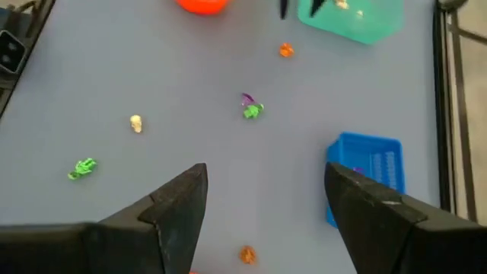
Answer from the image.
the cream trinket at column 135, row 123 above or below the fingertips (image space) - above
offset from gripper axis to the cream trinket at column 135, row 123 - 163 mm to the left; 50 mm down
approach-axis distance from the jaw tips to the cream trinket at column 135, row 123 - 237 mm
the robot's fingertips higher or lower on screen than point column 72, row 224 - higher
